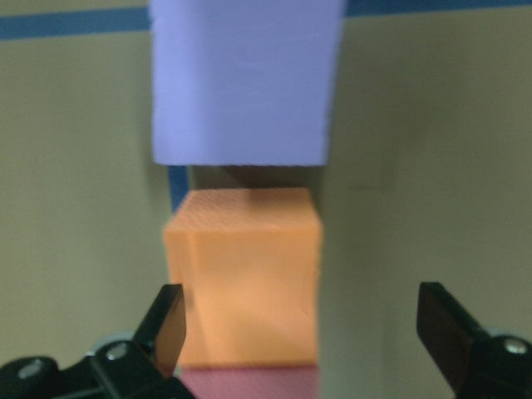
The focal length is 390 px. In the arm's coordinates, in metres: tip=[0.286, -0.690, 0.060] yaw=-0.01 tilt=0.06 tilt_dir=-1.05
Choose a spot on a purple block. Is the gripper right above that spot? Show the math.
Purple block: at (244, 68)
Going straight down, the gripper lands at: (300, 292)
Error right in the image ≈ -0.019 m
Error up in the image ≈ 0.087 m
Image right, in the arm's axes = (cos(yaw), sin(yaw)) = (cos(-0.01), sin(-0.01)) = (1.000, -0.010)
Image up, in the arm's axes = (-sin(yaw), cos(yaw)) = (0.010, 1.000)
Move = error right · image right + error up · image up = -0.019 · (1.000, -0.010) + 0.087 · (0.010, 1.000) = (-0.018, 0.087) m
Goal = tip + move = (0.286, -0.690) + (-0.018, 0.087) = (0.268, -0.603) m
Length of the move = √((-0.018)² + 0.087²) = 0.089 m
Lined up (within 0.02 m)? 0.089 ≥ 0.02, so no
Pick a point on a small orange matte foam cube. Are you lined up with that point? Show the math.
Small orange matte foam cube: at (243, 245)
Going straight down, the gripper lands at: (300, 292)
Error right in the image ≈ -0.022 m
Error up in the image ≈ 0.023 m
Image right, in the arm's axes = (cos(yaw), sin(yaw)) = (cos(-0.01), sin(-0.01)) = (1.000, -0.010)
Image up, in the arm's axes = (-sin(yaw), cos(yaw)) = (0.010, 1.000)
Move = error right · image right + error up · image up = -0.022 · (1.000, -0.010) + 0.023 · (0.010, 1.000) = (-0.022, 0.023) m
Goal = tip + move = (0.286, -0.690) + (-0.022, 0.023) = (0.264, -0.667) m
Length of the move = √((-0.022)² + 0.023²) = 0.032 m
Lined up (within 0.02 m)? 0.032 ≥ 0.02, so no
